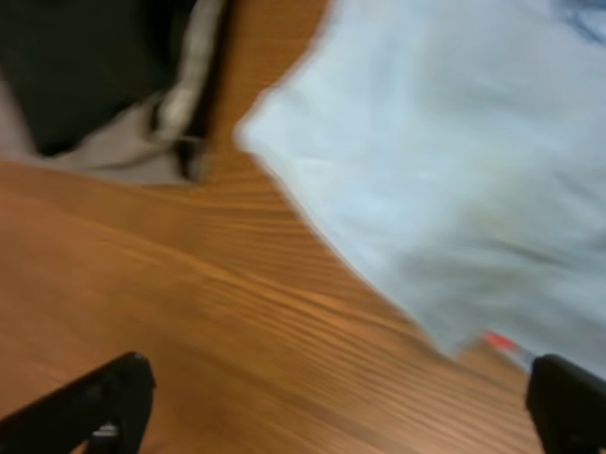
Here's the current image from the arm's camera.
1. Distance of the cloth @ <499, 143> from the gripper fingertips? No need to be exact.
7 inches
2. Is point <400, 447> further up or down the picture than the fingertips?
down
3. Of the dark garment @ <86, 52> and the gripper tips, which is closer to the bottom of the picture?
the gripper tips
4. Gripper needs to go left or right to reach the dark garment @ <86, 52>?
left
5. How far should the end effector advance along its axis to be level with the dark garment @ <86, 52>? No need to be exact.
9 inches
